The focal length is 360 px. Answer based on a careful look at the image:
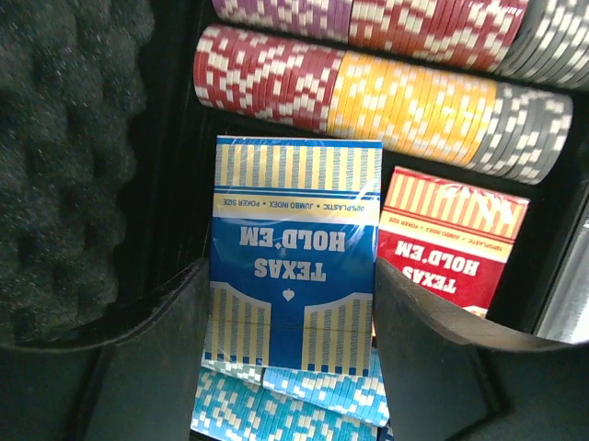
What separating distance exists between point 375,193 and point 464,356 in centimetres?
7.8

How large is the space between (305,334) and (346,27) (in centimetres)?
13.4

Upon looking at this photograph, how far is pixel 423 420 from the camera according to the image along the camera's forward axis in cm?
8.7

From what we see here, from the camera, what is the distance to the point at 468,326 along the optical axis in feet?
0.252

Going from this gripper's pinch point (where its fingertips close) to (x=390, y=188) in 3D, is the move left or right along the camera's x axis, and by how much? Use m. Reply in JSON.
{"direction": "right", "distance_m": 0.048}

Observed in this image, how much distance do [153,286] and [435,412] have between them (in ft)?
0.560

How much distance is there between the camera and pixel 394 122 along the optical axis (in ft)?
0.515

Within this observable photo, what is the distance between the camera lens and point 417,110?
15.3 cm

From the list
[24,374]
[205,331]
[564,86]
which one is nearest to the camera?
[24,374]

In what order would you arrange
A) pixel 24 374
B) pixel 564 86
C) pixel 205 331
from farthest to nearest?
1. pixel 564 86
2. pixel 205 331
3. pixel 24 374

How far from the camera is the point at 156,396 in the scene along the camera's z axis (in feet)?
0.274

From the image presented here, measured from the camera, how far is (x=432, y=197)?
17.6cm

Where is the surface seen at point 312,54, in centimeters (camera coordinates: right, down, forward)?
(0.7, -7.6, 16.1)

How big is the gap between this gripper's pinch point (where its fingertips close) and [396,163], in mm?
75

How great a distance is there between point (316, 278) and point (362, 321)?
23mm

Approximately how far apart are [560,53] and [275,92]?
117 mm

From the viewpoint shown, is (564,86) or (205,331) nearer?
(205,331)

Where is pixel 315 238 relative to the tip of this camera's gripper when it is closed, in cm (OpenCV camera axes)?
(0.8, -1.2, -1.3)

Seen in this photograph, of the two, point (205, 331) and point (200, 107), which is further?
point (200, 107)

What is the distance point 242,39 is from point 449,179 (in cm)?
11.9

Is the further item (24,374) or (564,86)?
(564,86)

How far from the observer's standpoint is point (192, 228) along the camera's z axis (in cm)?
20.3

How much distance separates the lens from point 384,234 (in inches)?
7.20

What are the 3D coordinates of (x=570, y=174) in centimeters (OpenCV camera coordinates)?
(12.1, -2.2, 15.8)

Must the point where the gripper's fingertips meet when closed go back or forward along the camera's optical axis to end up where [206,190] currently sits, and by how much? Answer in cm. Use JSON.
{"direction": "forward", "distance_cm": 4.9}

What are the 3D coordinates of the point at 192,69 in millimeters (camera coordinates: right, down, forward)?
(-52, -76, 176)

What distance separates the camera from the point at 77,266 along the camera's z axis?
0.171 m
